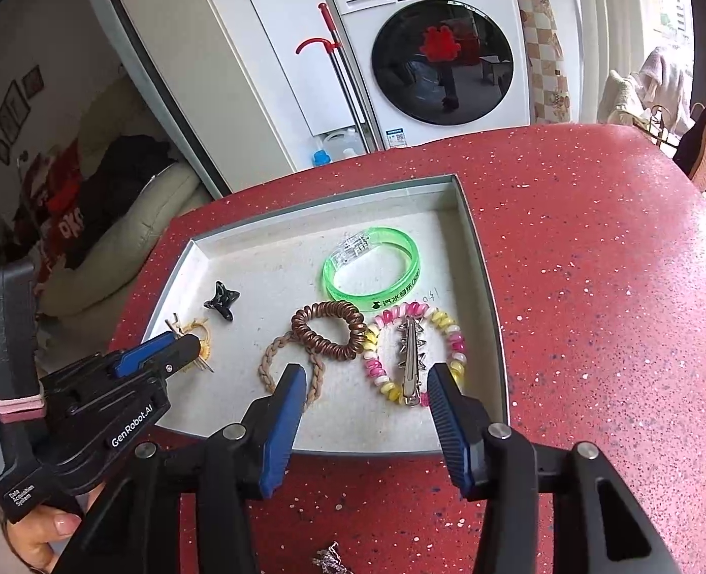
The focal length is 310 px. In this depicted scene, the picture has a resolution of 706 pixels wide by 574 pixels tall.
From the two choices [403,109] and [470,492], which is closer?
[470,492]

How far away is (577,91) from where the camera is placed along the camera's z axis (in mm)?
829

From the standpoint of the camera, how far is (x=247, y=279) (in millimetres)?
296

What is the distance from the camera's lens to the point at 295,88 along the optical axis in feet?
3.270

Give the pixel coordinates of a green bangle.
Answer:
(374,264)

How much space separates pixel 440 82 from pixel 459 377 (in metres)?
1.095

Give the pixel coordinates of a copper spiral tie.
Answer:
[323,313]

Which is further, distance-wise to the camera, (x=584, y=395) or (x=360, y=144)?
(x=360, y=144)

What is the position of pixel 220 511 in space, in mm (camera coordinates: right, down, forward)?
(-28, 47, 49)

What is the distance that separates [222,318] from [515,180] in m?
0.313

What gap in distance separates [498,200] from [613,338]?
0.529 feet

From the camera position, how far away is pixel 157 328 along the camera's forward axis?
26.5cm

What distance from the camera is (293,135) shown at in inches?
38.60

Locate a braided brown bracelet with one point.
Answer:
(264, 369)

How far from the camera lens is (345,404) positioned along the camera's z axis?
0.187 meters

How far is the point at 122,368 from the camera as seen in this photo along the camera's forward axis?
16.7 cm

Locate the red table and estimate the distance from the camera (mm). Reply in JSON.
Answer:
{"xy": [602, 303], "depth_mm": 167}

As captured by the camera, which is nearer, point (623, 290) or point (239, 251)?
point (623, 290)

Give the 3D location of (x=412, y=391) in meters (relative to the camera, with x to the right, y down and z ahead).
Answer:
(0.034, 0.060, 0.170)

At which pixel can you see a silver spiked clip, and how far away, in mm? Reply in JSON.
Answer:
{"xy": [409, 358], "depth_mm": 183}

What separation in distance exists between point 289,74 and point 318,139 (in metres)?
0.318

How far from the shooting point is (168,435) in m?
0.216

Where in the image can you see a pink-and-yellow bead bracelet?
(455, 338)
